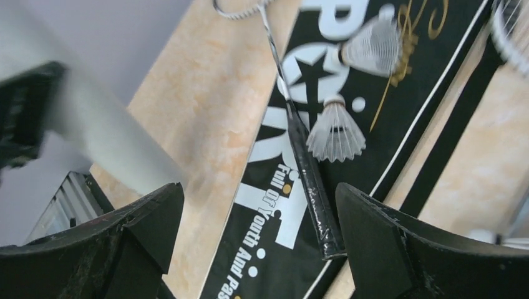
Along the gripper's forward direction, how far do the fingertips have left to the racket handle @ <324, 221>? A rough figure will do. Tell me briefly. 5 cm in the pointing direction.
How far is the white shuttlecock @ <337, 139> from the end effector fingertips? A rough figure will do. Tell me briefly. It measures 19 cm.
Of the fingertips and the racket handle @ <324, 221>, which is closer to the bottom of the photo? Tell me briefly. The racket handle @ <324, 221> is nearer the bottom of the photo than the fingertips.
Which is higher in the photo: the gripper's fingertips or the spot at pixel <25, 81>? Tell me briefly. In the photo, the spot at pixel <25, 81> appears higher than the gripper's fingertips.
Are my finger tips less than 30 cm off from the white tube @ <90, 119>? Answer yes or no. Yes
